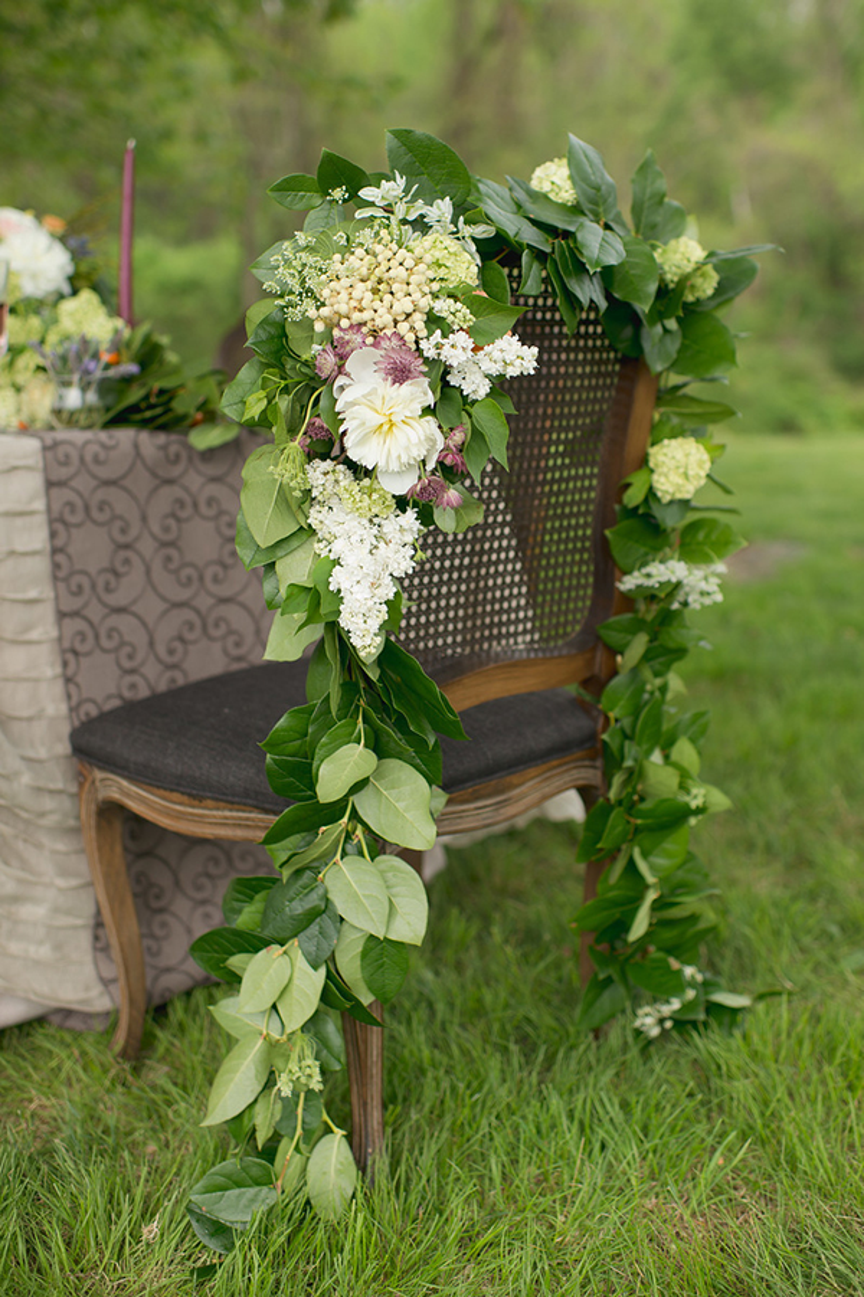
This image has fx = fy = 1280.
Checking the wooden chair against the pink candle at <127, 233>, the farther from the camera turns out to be the pink candle.
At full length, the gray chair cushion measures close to 0.5 metres.
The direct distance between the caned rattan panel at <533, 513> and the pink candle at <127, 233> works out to 0.7 metres.
